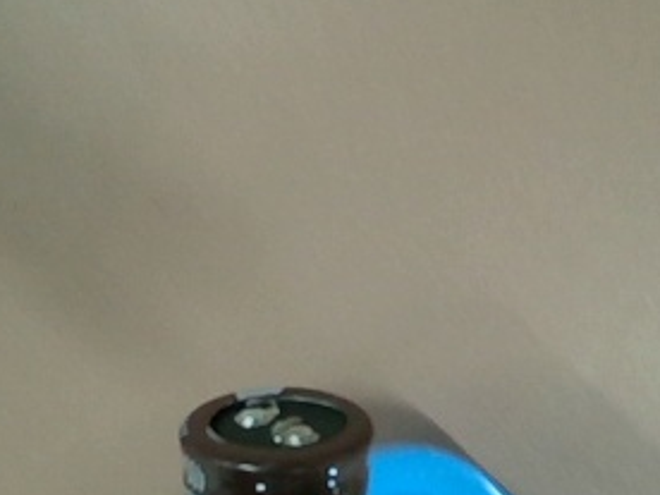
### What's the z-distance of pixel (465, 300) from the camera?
about 30.4 centimeters

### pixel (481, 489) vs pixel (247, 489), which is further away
pixel (481, 489)

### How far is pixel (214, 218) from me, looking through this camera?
about 30.4 centimeters

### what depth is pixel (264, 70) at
about 29.9 centimeters

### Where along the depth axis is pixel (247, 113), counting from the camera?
about 30.0 centimeters

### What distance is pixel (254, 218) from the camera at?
about 30.3 centimeters

